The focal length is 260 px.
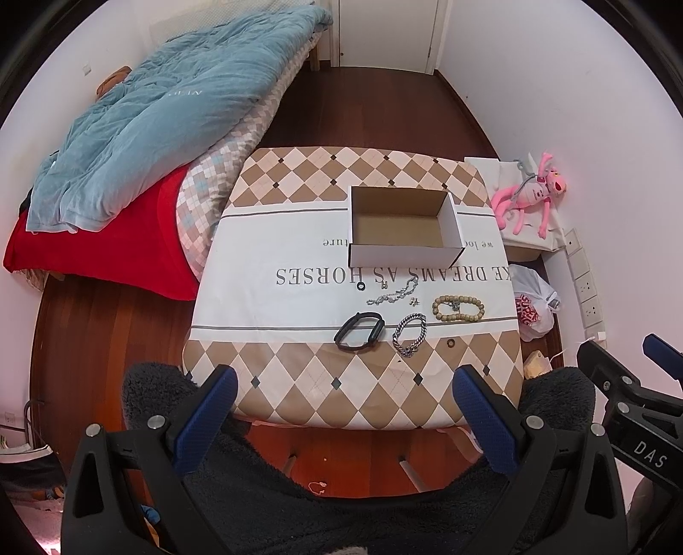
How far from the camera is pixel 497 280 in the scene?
42.2cm

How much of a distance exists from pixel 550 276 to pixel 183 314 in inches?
56.39

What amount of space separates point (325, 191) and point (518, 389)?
515 millimetres

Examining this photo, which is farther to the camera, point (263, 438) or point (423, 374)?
point (263, 438)

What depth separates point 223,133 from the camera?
0.532 metres

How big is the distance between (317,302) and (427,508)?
36.5 cm

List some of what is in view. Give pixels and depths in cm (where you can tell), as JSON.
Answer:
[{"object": "black band", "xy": [359, 331]}, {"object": "blue quilt", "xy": [150, 124], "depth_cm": 37.3}, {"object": "wooden bead bracelet", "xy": [459, 308]}, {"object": "thin silver chain", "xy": [393, 295]}, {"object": "silver chain bracelet", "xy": [410, 334]}, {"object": "cloth-covered table", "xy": [299, 384], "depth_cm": 35.8}]

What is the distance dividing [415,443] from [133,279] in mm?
1019

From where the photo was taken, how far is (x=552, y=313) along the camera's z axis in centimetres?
72.5

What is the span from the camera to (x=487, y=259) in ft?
1.442

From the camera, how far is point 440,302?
15.94 inches

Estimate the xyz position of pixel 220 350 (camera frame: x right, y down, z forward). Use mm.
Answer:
(-192, 96, 374)

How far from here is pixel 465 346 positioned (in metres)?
0.378

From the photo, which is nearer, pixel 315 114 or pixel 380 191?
pixel 380 191

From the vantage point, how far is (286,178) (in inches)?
20.14

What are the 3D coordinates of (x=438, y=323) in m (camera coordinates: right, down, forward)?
(0.151, 0.054, 0.393)

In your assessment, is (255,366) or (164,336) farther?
(164,336)

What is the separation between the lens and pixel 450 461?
66.4cm
